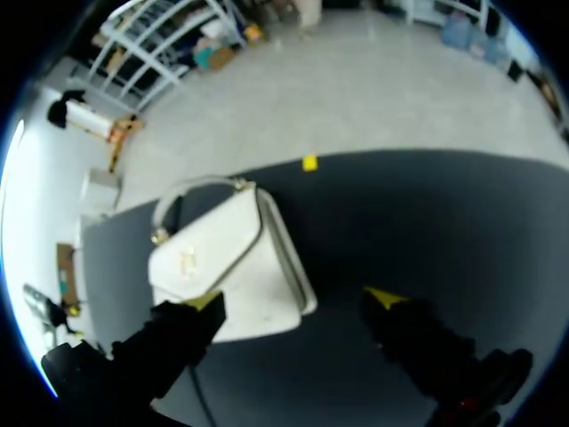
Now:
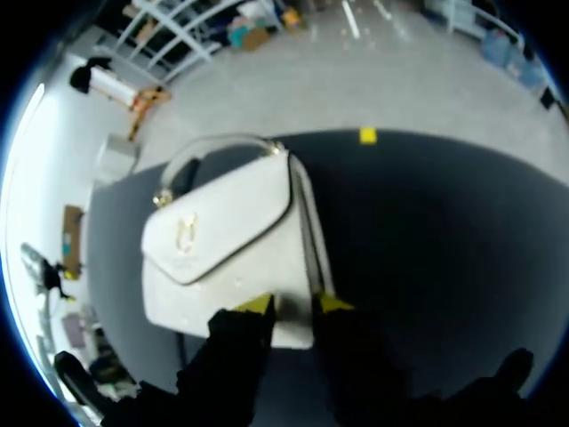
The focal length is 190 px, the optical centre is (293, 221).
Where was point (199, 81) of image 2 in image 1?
[172, 107]
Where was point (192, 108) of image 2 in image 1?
[168, 135]
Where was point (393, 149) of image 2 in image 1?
[334, 171]
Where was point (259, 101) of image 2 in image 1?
[231, 123]
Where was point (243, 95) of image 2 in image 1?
[215, 118]
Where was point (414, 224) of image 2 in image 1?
[356, 230]
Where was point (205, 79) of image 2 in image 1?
[178, 105]
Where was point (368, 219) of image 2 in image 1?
[317, 231]
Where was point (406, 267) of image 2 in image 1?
[354, 265]
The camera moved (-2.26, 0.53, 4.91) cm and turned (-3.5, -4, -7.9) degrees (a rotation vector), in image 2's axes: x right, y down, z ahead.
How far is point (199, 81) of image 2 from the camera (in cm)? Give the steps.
In image 1: (172, 107)
Lens distortion: too large to triangulate
Estimated depth ~ 169.0 cm
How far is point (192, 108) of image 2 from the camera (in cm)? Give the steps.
In image 1: (168, 135)
Lens distortion: too large to triangulate
Estimated depth ~ 156.4 cm
